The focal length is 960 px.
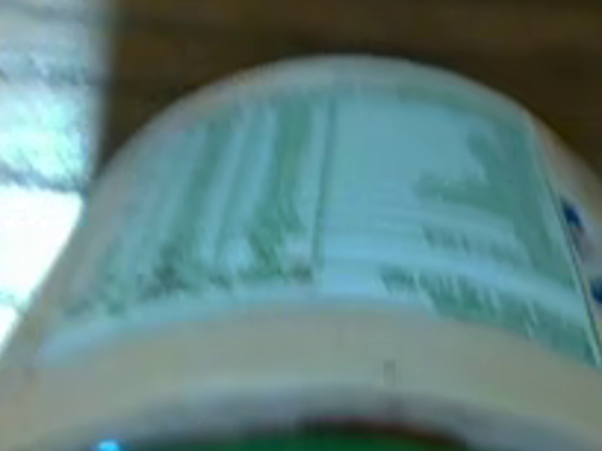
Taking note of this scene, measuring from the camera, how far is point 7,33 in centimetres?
10.8

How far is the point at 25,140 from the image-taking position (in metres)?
0.11

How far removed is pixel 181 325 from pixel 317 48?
0.168ft

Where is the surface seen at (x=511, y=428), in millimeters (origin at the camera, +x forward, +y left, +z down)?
(55, -12, 12)

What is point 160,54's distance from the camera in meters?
0.11

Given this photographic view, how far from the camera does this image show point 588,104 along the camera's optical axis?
10.6 cm

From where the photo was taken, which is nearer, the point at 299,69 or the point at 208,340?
the point at 208,340

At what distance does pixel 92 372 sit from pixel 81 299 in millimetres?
11

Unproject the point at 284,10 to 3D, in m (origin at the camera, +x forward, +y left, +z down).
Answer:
(0.104, 0.002, -0.024)

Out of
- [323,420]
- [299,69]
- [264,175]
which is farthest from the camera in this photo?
[299,69]

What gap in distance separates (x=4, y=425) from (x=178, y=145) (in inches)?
1.37

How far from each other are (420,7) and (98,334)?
0.180 feet

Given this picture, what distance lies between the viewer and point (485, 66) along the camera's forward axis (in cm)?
10.5

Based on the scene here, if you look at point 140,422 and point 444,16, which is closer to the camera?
point 140,422

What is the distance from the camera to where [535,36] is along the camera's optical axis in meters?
0.10

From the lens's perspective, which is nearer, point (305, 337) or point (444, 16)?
point (305, 337)

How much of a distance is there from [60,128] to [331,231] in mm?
55

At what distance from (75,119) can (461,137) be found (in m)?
0.05

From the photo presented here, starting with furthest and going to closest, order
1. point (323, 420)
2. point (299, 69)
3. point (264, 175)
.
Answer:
point (299, 69), point (264, 175), point (323, 420)

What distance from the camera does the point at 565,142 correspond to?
0.11 m

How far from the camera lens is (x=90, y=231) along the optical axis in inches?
3.45

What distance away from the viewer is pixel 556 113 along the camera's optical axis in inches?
4.22

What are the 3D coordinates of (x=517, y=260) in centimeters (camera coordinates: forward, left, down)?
(6.8, -1.6, 0.3)
